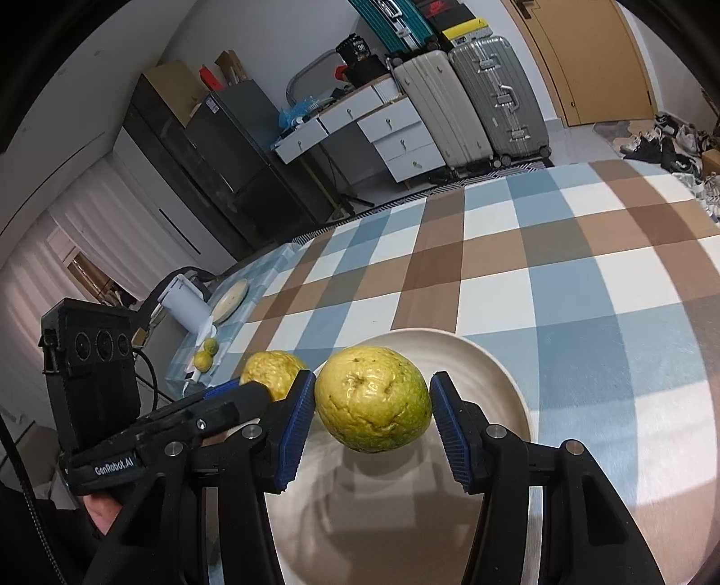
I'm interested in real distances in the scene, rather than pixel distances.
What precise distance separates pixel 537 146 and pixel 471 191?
130.2 cm

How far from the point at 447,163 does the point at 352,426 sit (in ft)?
5.522

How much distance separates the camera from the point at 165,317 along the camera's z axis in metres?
1.048

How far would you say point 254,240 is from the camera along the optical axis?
253.1 cm

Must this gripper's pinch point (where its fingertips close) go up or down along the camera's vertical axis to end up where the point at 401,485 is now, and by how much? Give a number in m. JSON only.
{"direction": "down", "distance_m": 0.076}

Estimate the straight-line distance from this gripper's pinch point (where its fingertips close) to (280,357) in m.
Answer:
0.068

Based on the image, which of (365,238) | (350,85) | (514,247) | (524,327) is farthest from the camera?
(350,85)

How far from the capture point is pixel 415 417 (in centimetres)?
10.1

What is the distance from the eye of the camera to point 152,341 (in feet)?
3.218

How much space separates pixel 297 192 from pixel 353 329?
191.3 cm

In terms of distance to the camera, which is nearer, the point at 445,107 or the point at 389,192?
the point at 445,107

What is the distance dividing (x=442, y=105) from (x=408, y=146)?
34.4 cm

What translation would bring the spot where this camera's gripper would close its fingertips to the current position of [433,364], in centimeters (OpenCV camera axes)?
(4.2, 0.2, 6.3)

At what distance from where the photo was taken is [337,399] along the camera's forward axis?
0.099m

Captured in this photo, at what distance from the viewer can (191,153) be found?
5.833 ft

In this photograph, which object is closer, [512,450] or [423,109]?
[512,450]

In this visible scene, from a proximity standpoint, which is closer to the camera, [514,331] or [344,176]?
[514,331]

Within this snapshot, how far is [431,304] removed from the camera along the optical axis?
255 millimetres

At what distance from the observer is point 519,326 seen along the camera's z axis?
0.187 metres

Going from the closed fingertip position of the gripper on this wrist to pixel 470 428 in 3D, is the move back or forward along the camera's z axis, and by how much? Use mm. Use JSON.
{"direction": "back", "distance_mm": 55}

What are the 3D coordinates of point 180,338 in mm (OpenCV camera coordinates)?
(-924, 130, 1091)

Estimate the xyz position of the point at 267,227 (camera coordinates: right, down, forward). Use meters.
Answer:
(-0.921, -0.733, 2.227)

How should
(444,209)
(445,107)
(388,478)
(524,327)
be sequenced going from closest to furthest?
(388,478)
(524,327)
(444,209)
(445,107)

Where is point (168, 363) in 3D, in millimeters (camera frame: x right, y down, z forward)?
(-959, 244, 1023)

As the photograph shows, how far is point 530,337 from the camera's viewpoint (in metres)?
0.176

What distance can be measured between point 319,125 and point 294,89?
0.671 metres

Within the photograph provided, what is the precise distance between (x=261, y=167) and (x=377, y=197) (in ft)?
2.960
